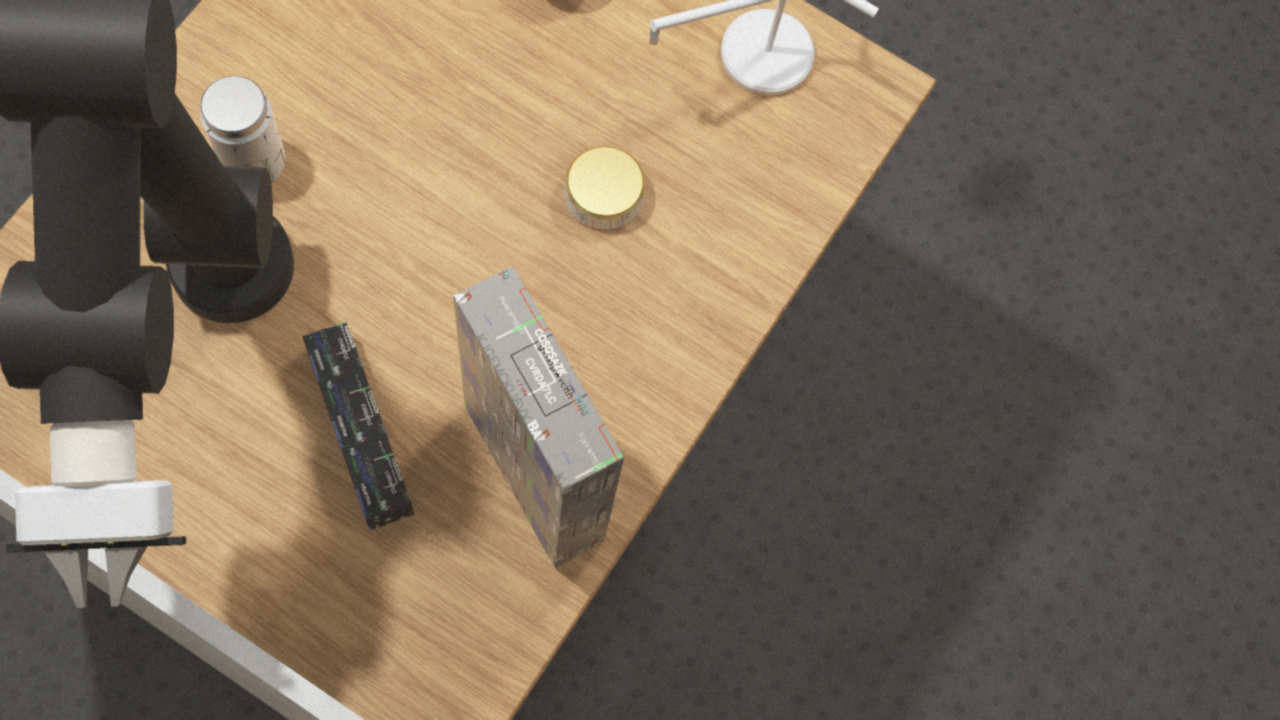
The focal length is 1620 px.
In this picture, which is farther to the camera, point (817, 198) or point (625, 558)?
point (625, 558)

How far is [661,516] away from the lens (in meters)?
2.54

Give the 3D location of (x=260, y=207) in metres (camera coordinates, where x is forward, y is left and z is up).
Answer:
(1.528, 0.358, 0.144)

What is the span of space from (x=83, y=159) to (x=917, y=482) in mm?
1727

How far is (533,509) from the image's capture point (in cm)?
153.3

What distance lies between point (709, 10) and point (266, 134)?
0.46m

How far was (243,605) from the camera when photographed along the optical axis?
5.146 ft

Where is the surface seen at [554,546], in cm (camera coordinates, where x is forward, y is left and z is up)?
(152.1, 8.0, -17.5)

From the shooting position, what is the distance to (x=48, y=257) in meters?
1.15

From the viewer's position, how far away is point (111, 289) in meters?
1.16

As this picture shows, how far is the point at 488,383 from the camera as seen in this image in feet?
4.60

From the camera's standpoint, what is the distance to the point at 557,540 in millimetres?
1480

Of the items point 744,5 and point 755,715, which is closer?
point 744,5

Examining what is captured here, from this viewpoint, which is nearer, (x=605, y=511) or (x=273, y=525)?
(x=605, y=511)

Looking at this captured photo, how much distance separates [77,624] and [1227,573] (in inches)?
70.21

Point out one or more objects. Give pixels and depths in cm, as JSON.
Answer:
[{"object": "box", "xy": [536, 417], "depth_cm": 131.7}, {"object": "can", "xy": [604, 187], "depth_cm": 169.8}]

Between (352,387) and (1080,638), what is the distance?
4.601ft

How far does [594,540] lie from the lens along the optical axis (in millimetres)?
1579
